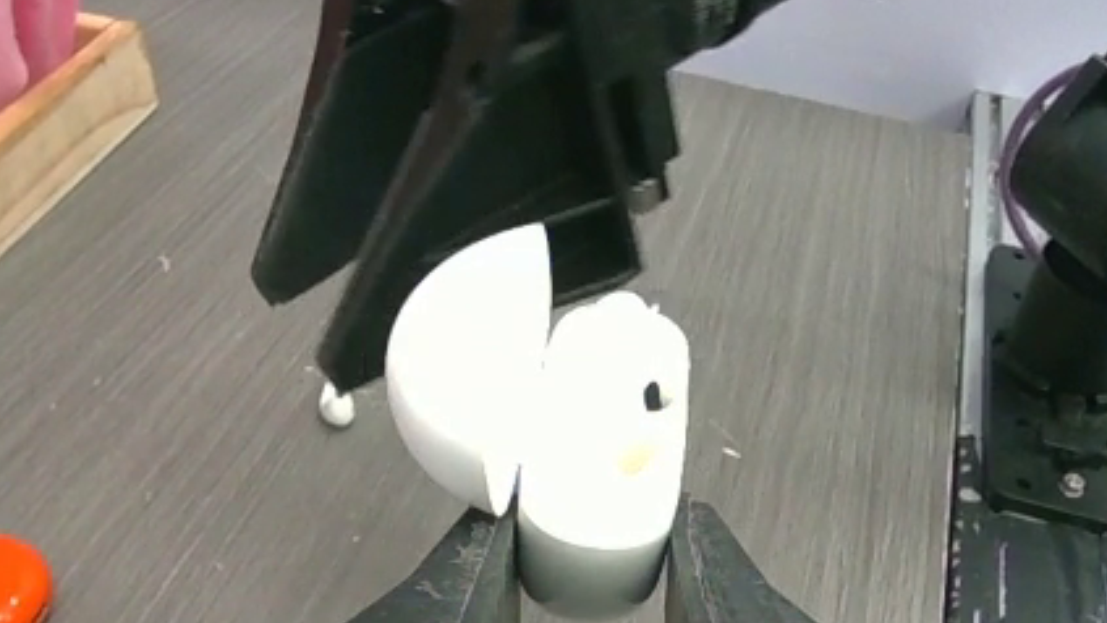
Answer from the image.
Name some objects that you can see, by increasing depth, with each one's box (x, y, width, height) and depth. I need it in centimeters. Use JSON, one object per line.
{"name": "small white object", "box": [518, 293, 173, 327], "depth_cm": 12.9}
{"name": "small white object", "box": [385, 225, 167, 291], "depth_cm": 13.0}

